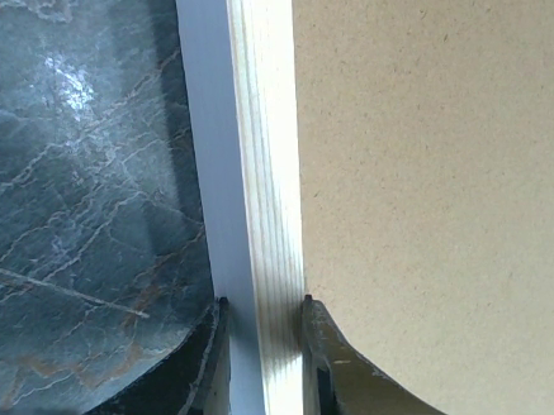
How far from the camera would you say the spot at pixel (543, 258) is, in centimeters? 25.3 cm
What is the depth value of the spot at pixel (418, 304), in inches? 7.9 in
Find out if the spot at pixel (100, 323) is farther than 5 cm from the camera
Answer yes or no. yes
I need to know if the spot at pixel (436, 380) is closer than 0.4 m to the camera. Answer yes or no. yes
